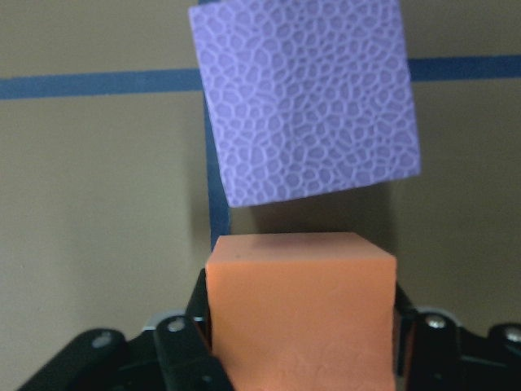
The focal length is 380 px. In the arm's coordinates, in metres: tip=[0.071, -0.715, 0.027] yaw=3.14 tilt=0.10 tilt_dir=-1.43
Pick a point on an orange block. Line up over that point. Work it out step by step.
Orange block: pixel (301, 301)
Spot straight below the gripper: (294, 286)
Offset right in the picture ≈ 0.001 m
Offset up in the picture ≈ 0.006 m (measured in the arm's xy plane; from this camera angle, the point appears below the landing spot)
Picture right, in the arm's axes = (cos(yaw), sin(yaw)) = (cos(3.14), sin(3.14)) = (-1.000, 0.002)
Picture up, in the arm's axes = (-sin(yaw), cos(yaw)) = (-0.002, -1.000)
Move = offset right × picture right + offset up × picture up = 0.001 × (-1.000, 0.002) + 0.006 × (-0.002, -1.000) = (-0.001, -0.006) m
Goal = tip + move = (0.071, -0.715) + (-0.001, -0.006) = (0.070, -0.721) m
Distance to move = √((-0.001)² + (-0.006)²) = 0.006 m
Lined up before moving (within 0.02 m)? 0.006 < 0.02, so yes
